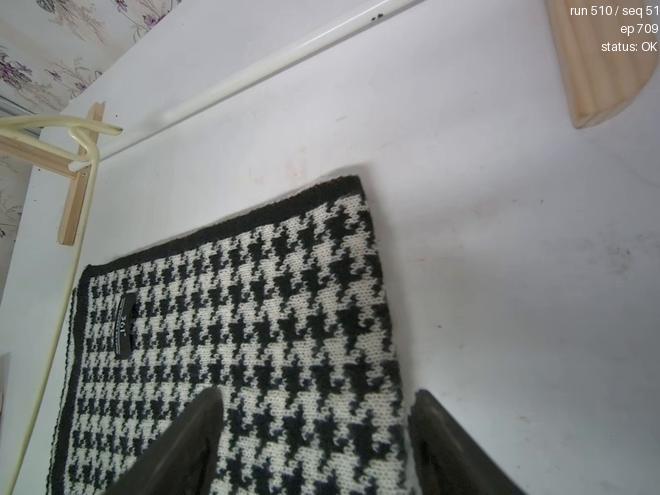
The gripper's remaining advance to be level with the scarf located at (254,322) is 3.3 inches.
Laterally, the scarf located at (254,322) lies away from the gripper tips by 1.5 inches left.
